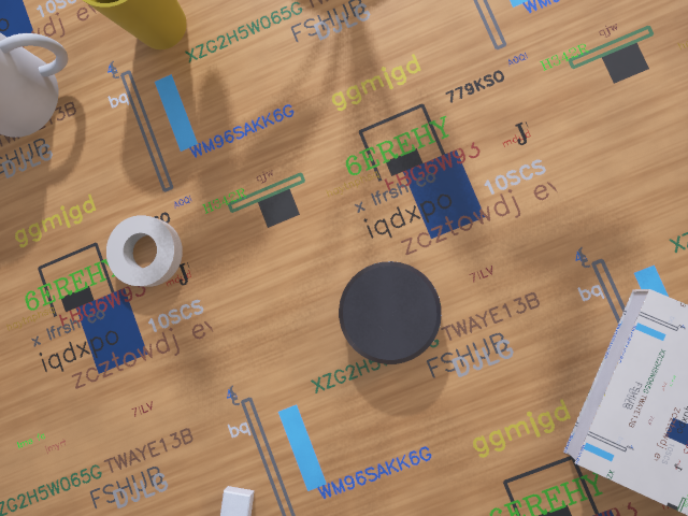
From this vantage point, how far off is the can at pixel [389, 313]?
Looking through the camera, the can at pixel [389, 313] is about 18.5 in away.

Which is the far one, pixel [658, 499] or the mug at pixel [27, 84]?
Of pixel [658, 499] and the mug at pixel [27, 84], the one with the larger depth is the mug at pixel [27, 84].

What depth does the camera see pixel [581, 427] at?
The scene depth at pixel [581, 427] is 18.6 in.

Can you measure the mug at pixel [27, 84] to pixel [581, 427]?
As the crow flies, the mug at pixel [27, 84] to pixel [581, 427] is 22.1 in.

Are the camera and pixel [592, 9] more than 40 in apart? Return a boolean.
False

please estimate depth for pixel [313, 200]
The z-distance from the camera to pixel [313, 200] is 20.5 in.

